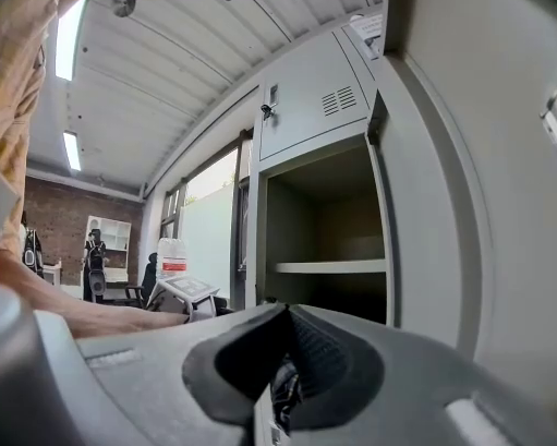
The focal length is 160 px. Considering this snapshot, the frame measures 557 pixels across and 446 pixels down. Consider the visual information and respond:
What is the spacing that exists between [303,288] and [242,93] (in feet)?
5.989

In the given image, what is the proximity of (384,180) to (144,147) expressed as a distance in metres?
3.488

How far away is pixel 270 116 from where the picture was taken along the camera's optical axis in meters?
0.395

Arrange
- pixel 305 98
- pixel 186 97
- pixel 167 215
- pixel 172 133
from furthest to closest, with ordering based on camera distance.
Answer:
pixel 167 215 → pixel 172 133 → pixel 186 97 → pixel 305 98

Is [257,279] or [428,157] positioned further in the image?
[257,279]

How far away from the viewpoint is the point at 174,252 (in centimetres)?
121.6

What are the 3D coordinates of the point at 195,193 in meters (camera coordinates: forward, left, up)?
(2.498, 1.349, 0.479)

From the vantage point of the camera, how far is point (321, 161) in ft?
1.196

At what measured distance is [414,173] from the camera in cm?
11.5

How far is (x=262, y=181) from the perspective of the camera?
381 millimetres

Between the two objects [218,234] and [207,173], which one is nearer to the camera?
[218,234]

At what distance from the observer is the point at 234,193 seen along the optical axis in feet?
5.249

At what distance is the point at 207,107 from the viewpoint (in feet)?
5.712

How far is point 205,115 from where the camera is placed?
67.42 inches

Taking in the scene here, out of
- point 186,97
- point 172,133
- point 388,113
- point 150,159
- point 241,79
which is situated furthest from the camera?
point 150,159

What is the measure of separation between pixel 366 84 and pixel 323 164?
19.7 centimetres

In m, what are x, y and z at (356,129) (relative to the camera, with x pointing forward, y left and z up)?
(0.246, -0.136, 0.164)

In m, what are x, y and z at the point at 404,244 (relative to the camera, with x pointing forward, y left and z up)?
(0.169, -0.154, -0.027)

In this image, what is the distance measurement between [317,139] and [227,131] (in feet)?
6.331

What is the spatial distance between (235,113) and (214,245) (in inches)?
59.89

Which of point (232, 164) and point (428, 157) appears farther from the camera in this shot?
point (232, 164)

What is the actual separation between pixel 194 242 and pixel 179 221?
2.600 ft

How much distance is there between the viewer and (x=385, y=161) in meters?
0.208
